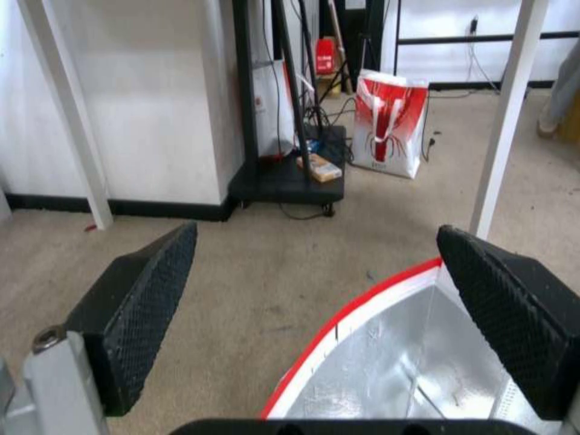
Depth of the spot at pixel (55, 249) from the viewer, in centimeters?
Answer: 92.7 cm
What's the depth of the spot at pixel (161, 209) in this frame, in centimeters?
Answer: 102.5 cm
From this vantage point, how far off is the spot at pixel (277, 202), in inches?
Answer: 41.7 in
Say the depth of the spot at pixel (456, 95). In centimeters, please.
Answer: 235.9 cm
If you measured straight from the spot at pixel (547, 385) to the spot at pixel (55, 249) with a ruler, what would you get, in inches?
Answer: 46.5 in
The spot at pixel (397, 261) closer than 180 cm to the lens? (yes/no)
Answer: yes
